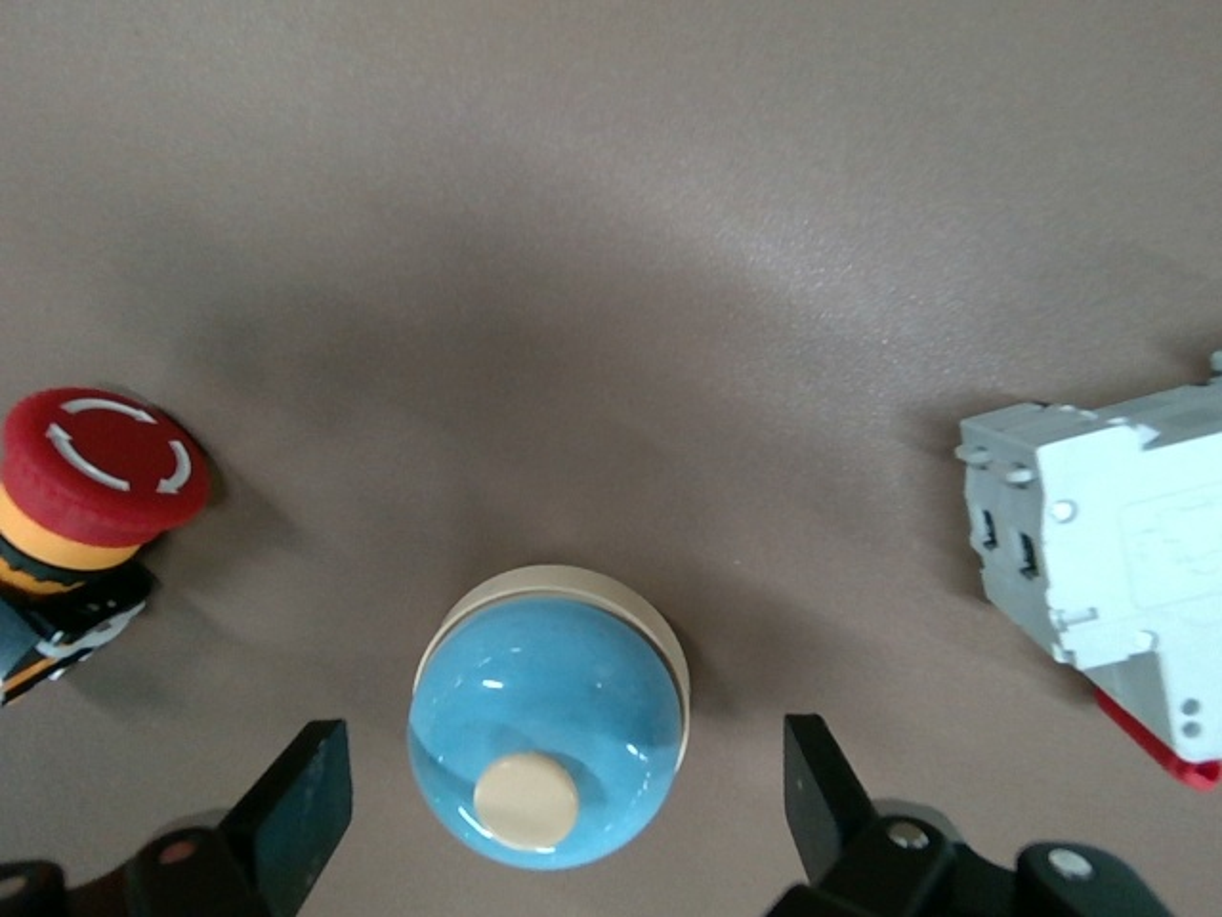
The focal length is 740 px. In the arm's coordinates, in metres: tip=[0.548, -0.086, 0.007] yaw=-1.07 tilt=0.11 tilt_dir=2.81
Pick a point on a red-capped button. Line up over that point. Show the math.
Red-capped button: pixel (100, 467)
Going straight down, the gripper lands at: (566, 730)
Gap right in the picture ≈ -0.090 m
Gap up in the picture ≈ 0.062 m
Picture right, in the arm's axes = (cos(yaw), sin(yaw)) = (cos(-1.07), sin(-1.07)) = (0.480, -0.877)
Picture up, in the arm's axes = (-sin(yaw), cos(yaw)) = (0.877, 0.480)
Move = gap right × picture right + gap up × picture up = -0.090 × (0.480, -0.877) + 0.062 × (0.877, 0.480) = (0.011, 0.109) m
New position = tip + move = (0.548, -0.086) + (0.011, 0.109) = (0.559, 0.023) m
Distance to move = √(0.011² + 0.109²) = 0.110 m
Lined up before the move (within 0.02 m)? 0.110 ≥ 0.02, so no
